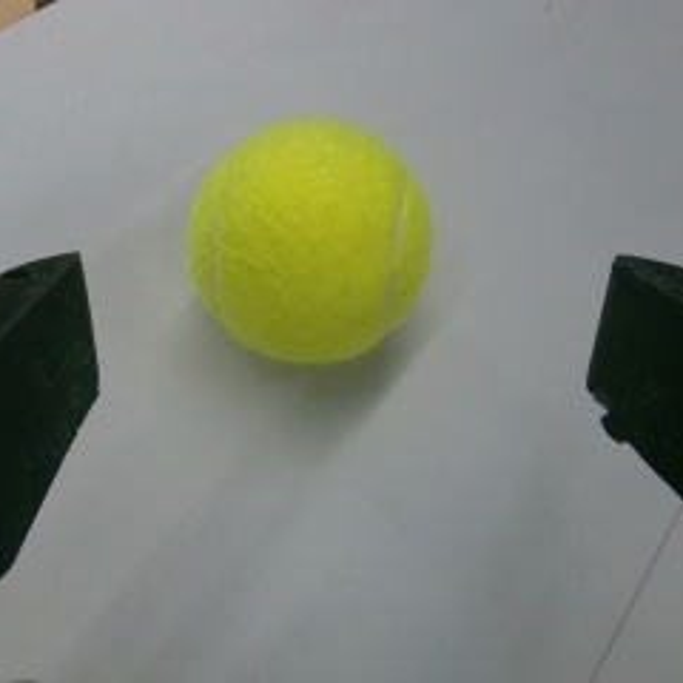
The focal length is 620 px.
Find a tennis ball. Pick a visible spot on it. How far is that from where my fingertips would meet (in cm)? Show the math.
Where the fingertips would meet: pixel (331, 314), depth ≈ 10.8 cm
Tennis ball: pixel (311, 214), depth ≈ 14.3 cm
Ahead = object depth - fingertip depth = 14.3 - 10.8 = 3.5 cm
Right of the fingertips ≈ -0.3 cm
Down from the fingertips ≈ -2.5 cm
Distance = sqrt(ahead^2 + right^2 + down^2) = sqrt(3.5^2 + (-0.3)^2 + (-2.5)^2) = 4.3 cm
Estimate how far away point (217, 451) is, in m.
0.177
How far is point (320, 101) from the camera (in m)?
0.248
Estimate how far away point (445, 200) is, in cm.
23.1
